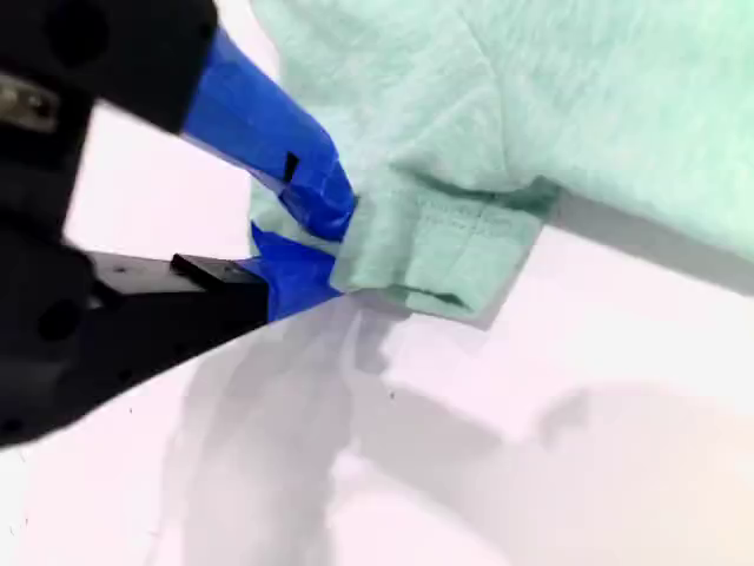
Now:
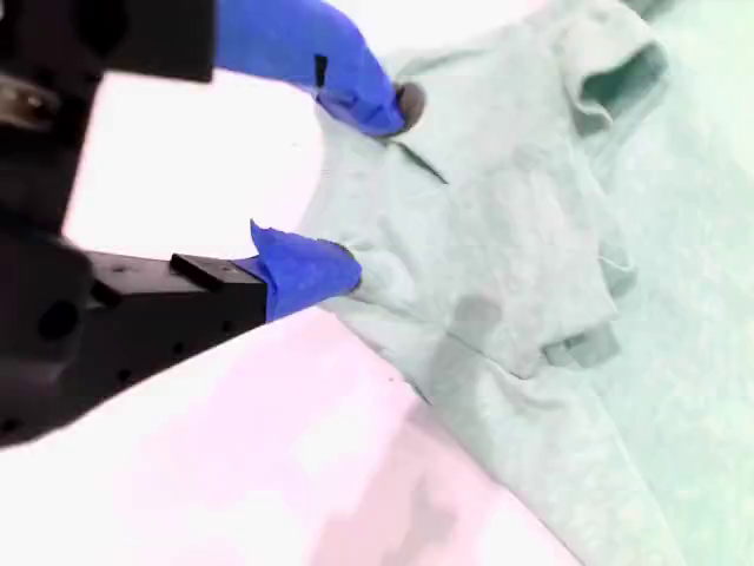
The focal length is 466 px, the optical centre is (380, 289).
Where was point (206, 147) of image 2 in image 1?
out of view
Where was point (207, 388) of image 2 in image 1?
[199, 199]
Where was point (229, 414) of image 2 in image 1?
[224, 227]
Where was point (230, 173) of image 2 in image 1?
out of view
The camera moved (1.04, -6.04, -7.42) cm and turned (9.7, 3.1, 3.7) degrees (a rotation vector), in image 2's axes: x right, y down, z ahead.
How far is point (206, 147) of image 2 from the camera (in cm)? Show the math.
Same point in image 1: out of view, so can't triangulate
Depth ≈ 34.5 cm
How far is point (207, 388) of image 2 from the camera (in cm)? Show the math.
Same point in image 1: (199, 199)
Lens distortion: small
Without the rotation = (199, 199) rotated by (-9.7, -3.1, -3.7) degrees = (170, 291)
Disparity in y = 291 - 388 = -97 px
Pixels from centre = 291 - 289 = 2 px
Depth = (focal length * move down - pixels from centre * move ahead) / disparity = (466 * (-6.04) - 2 * (-7.42)) / (-97) = (-2814.64 - (-14.84)) / (-97) = -2799.8 / (-97) = 28.9 cm
